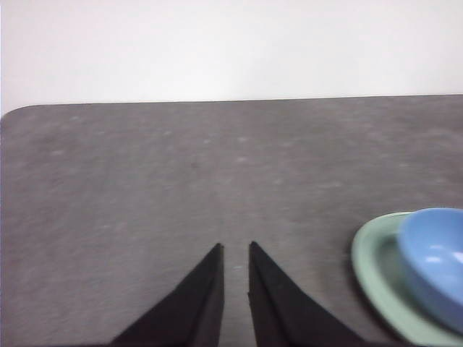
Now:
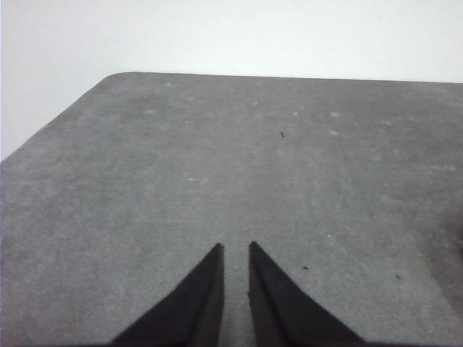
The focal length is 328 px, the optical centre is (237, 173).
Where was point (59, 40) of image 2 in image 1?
out of view
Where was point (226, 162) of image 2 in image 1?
[141, 202]
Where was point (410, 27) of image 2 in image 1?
[301, 52]
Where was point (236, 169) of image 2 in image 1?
[151, 209]
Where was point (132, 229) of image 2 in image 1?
[47, 292]
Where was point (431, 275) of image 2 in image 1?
[320, 290]
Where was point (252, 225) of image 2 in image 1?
[169, 267]
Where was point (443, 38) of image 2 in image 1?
[329, 61]
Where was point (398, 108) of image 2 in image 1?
[296, 128]
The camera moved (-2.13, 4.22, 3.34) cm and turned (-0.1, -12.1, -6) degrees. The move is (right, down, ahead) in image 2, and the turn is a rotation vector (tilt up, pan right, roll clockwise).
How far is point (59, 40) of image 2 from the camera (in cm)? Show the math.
In image 1: out of view, so can't triangulate
Estimated depth ≈ 66.1 cm
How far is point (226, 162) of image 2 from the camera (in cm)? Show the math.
In image 1: (141, 202)
Lens distortion: small
Without the rotation = (141, 202) rotated by (0.1, 12.1, 6) degrees = (210, 194)
Disparity in y = 194 − 162 = 32 px
Pixels from centre = 194 − 173 = 21 px
Depth = (focal length × move down − pixels from centre × move ahead) / disparity = (328 × 4.22 − 21 × 3.34) / 32 = (1384.16 − 70.14) / 32 = 1314.02 / 32 = 41.1 cm
